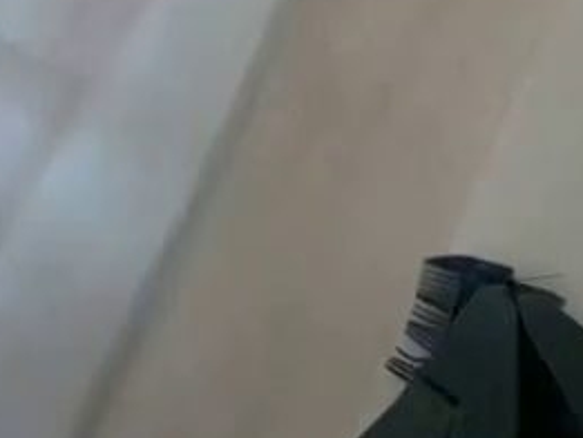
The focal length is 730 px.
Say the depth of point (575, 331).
roughly 8.4 centimeters
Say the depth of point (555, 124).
roughly 12.3 centimeters
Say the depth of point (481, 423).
roughly 6.5 centimeters
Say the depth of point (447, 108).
roughly 13.2 centimeters
